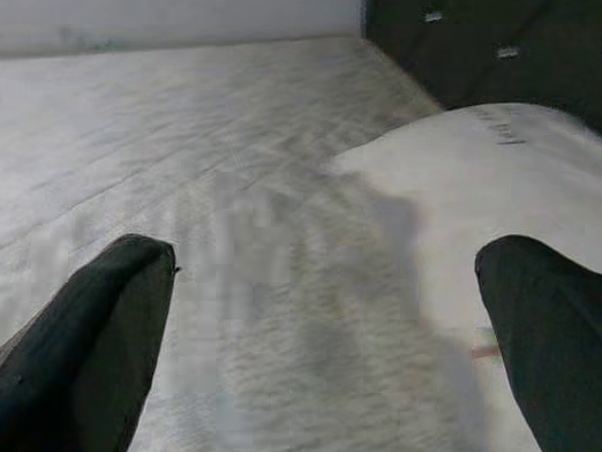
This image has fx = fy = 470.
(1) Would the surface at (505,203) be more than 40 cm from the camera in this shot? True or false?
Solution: True
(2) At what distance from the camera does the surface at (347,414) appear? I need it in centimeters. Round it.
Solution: 48 cm
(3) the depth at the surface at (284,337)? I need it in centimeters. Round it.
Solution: 55 cm
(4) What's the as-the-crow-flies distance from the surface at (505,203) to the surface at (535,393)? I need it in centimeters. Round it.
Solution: 45 cm
